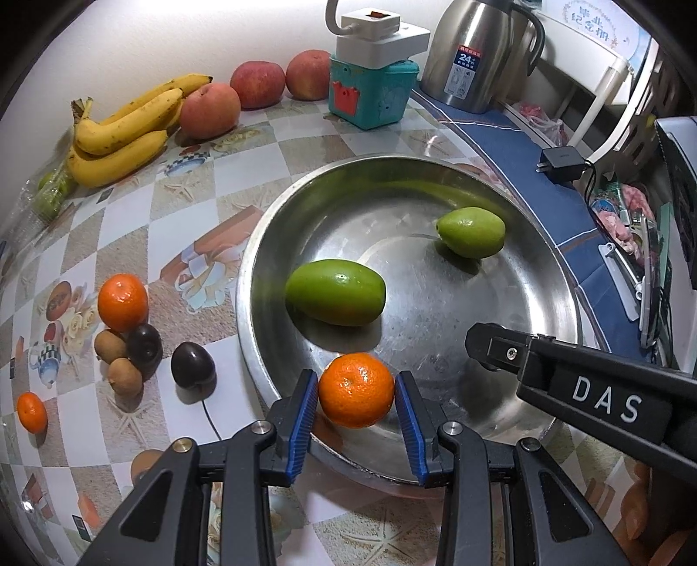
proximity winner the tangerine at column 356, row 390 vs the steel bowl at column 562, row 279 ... the tangerine
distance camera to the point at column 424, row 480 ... 6.1 centimeters
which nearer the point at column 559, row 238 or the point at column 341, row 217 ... the point at column 341, row 217
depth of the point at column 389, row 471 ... 10.9 centimeters
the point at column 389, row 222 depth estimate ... 19.9 centimeters
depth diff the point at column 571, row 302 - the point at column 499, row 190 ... -3.3 centimeters
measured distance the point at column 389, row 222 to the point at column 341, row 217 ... 3.8 centimeters
